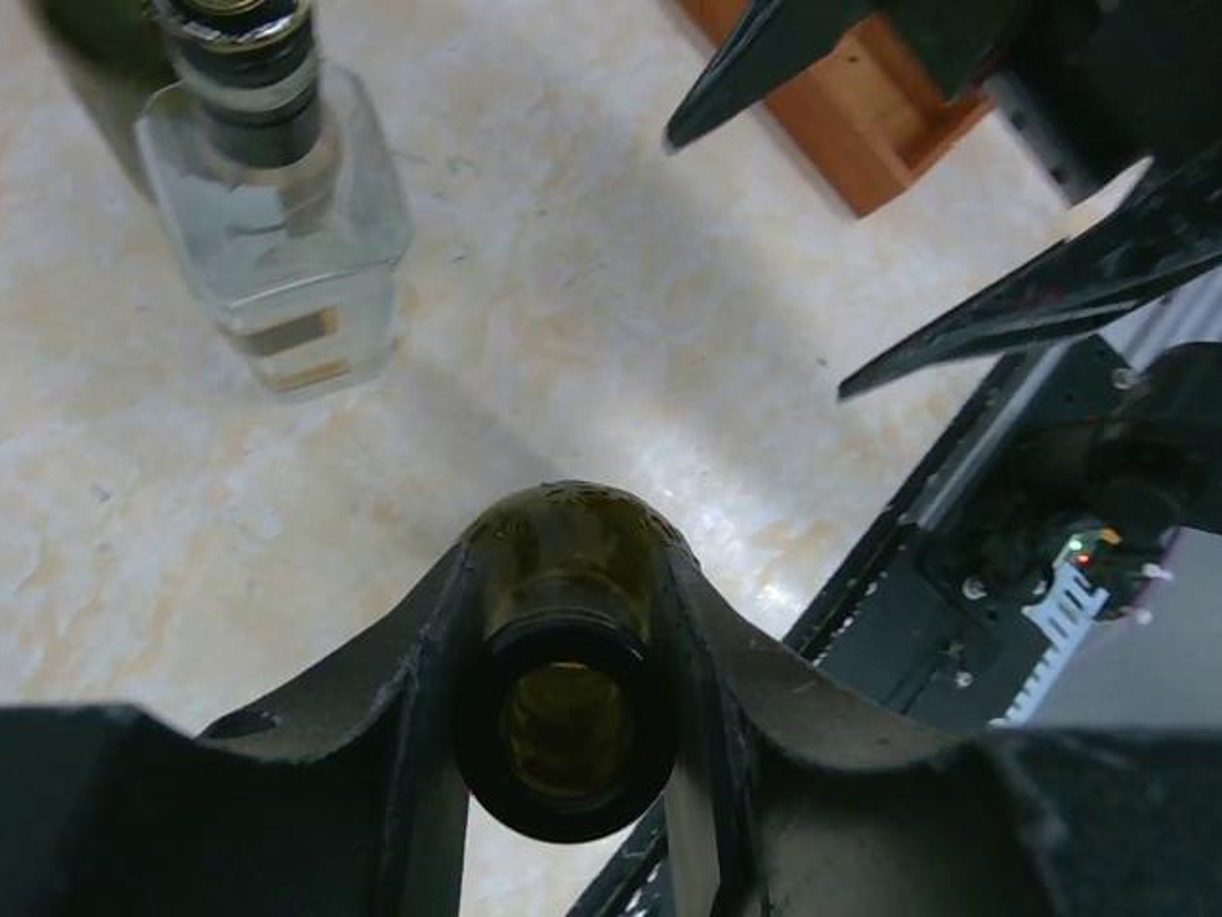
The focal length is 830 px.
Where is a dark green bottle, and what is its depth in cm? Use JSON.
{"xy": [568, 725], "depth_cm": 11.0}
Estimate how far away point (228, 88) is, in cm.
16.1
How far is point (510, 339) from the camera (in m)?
0.441
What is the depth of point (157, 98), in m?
0.229
